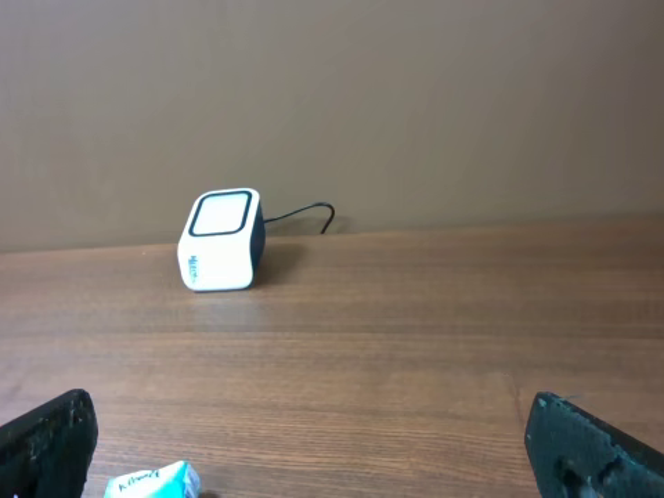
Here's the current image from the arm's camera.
Need the farther of the point at column 547, row 253 and the point at column 329, row 150 from the camera.
the point at column 329, row 150
What distance is there between the point at column 155, row 150 and the point at column 480, row 259, in m?
0.468 m
What distance separates the point at column 480, row 259 from the camera, in m?
0.522 m
Estimate how far from the lens the point at column 155, row 150 is. Answer in m.
0.638 m
What is the range offset of the point at column 96, row 62 behind the point at column 657, row 385, in m?
0.264 m
